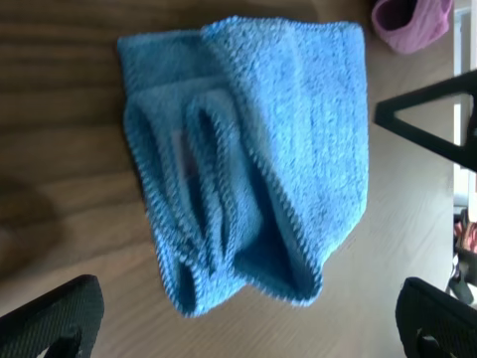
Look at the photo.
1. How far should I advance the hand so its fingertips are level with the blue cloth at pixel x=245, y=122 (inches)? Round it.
Around 2 in forward.
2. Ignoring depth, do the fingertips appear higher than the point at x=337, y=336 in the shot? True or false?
True.
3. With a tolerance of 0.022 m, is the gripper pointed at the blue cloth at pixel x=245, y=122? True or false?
false
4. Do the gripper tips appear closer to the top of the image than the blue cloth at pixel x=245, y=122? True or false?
False.
